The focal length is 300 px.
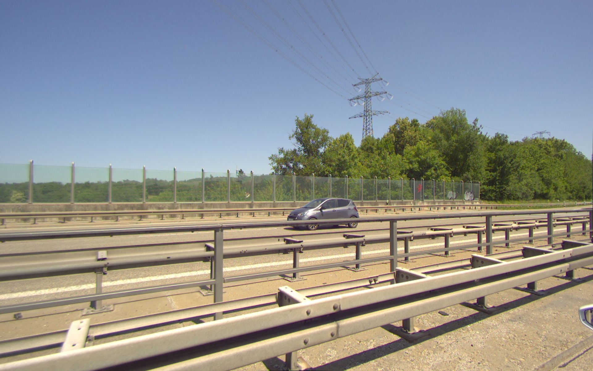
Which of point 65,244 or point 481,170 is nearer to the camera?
point 65,244

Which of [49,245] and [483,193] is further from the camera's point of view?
[483,193]

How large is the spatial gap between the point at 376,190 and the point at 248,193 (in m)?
17.5

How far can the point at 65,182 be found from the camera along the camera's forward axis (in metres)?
18.8

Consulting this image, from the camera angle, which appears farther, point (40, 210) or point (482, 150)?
point (482, 150)

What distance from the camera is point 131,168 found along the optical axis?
68.1ft

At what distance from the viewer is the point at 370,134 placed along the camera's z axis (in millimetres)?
69254

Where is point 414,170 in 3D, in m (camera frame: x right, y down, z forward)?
(15.85, -2.22, 41.55)

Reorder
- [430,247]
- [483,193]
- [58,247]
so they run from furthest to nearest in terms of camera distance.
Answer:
[483,193], [58,247], [430,247]

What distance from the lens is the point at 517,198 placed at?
54458mm

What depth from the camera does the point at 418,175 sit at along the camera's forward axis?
135 feet

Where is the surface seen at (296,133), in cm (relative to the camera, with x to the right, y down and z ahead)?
(-47, -962, 5611)

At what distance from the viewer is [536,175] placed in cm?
5882

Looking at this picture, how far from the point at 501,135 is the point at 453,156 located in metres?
13.1

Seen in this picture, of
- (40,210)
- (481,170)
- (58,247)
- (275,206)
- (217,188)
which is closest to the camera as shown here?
(58,247)

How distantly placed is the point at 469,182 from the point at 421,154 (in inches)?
291

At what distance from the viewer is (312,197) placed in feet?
92.4

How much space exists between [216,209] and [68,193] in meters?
9.04

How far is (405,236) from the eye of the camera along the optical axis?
6224mm

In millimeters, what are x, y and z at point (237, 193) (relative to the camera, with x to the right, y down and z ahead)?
(-5912, 527, 29069)

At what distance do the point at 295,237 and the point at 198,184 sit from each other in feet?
62.6

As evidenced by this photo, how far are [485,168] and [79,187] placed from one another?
54101 millimetres

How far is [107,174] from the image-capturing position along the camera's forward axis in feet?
65.3
